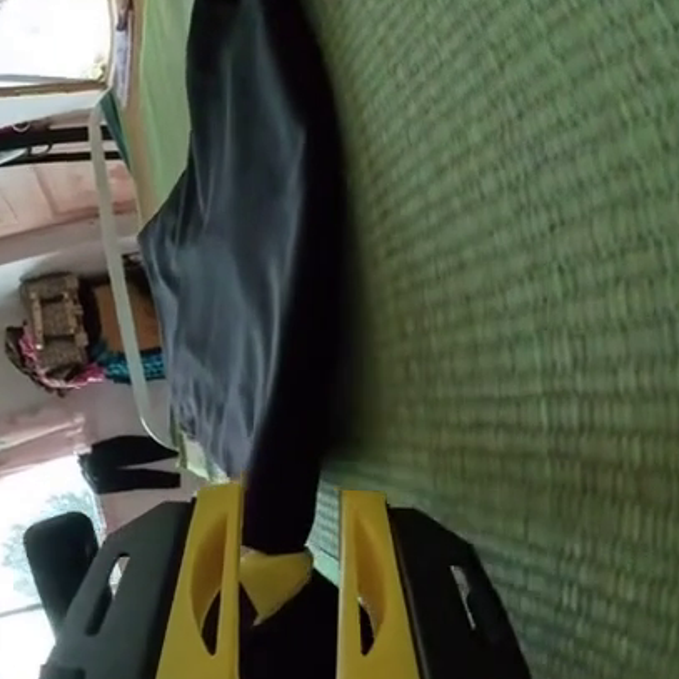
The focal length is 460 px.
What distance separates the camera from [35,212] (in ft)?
6.853

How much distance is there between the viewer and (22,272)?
2.422 m

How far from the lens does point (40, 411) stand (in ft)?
10.392

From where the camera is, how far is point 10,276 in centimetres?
239.9

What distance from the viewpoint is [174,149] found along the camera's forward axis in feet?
2.248

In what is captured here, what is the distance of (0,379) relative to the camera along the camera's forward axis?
9.986ft
